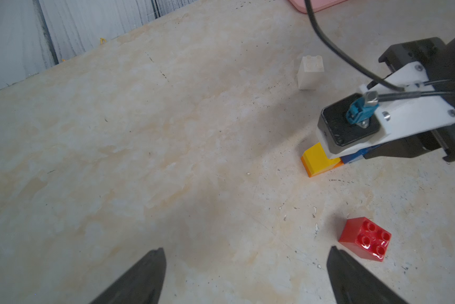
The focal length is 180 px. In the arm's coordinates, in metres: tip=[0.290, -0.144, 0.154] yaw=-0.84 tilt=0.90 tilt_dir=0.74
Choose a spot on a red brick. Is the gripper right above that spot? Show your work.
Red brick: at (366, 238)
Going straight down, the gripper lands at: (242, 244)
Error right in the picture ~ 0.136 m
Error up in the picture ~ 0.005 m
Picture right, in the arm's axes = (cos(yaw), sin(yaw)) = (cos(-0.84), sin(-0.84)) = (0.667, -0.745)
Picture up, in the arm's axes = (-sin(yaw), cos(yaw)) = (0.745, 0.667)
Move = error right * picture right + error up * picture up = 0.136 * (0.667, -0.745) + 0.005 * (0.745, 0.667) = (0.094, -0.098) m
New position = tip + move = (0.290, -0.144) + (0.094, -0.098) = (0.384, -0.242) m
Distance to move = sqrt(0.094**2 + (-0.098)**2) = 0.136 m
Lined up (within 0.02 m)? 0.136 >= 0.02, so no
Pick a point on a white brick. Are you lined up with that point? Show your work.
White brick: at (310, 72)
Going straight down, the gripper lands at: (242, 244)
Error right in the picture ~ 0.109 m
Error up in the picture ~ 0.226 m
Picture right, in the arm's axes = (cos(yaw), sin(yaw)) = (cos(-0.84), sin(-0.84)) = (0.667, -0.745)
Picture up, in the arm's axes = (-sin(yaw), cos(yaw)) = (0.745, 0.667)
Move = error right * picture right + error up * picture up = 0.109 * (0.667, -0.745) + 0.226 * (0.745, 0.667) = (0.241, 0.070) m
New position = tip + move = (0.290, -0.144) + (0.241, 0.070) = (0.531, -0.074) m
Distance to move = sqrt(0.241**2 + 0.070**2) = 0.251 m
Lined up (within 0.02 m)? 0.251 >= 0.02, so no
